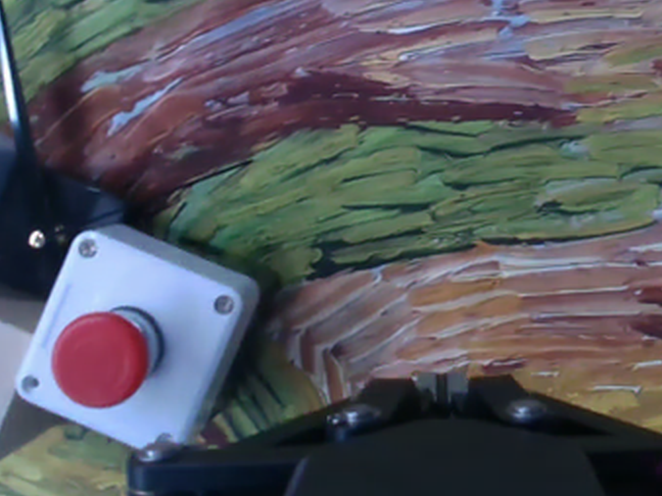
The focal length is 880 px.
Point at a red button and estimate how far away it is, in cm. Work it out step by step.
Location: (102, 355)
Opposite edges: (66, 394), (134, 326)
Size in pixels = √((134 − 66)² + (394 − 326)²) = 96 px
Real size ≈ 3.4 cm
Depth = focal length × real size ÷ size in pixels = 880 × 3.4 ÷ 96 = 31.2 cm
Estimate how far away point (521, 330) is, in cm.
41.4
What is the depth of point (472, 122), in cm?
41.6
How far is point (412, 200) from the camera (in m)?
0.416
